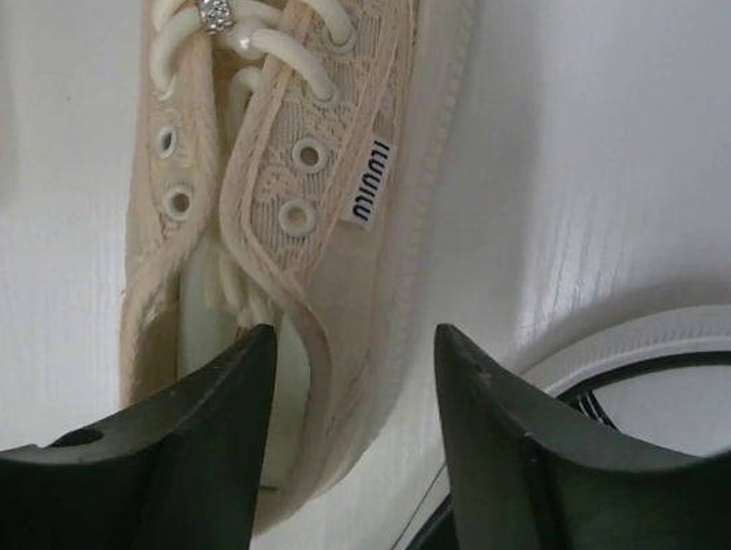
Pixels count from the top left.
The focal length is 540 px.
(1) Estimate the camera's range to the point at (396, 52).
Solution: Approximately 13.6 cm
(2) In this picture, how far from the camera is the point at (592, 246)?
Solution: Approximately 18.1 cm
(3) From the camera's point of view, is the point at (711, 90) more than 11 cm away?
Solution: Yes
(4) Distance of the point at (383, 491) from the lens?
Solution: Approximately 21.5 cm
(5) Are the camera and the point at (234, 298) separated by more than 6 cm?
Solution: Yes
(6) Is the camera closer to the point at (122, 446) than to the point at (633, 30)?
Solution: Yes
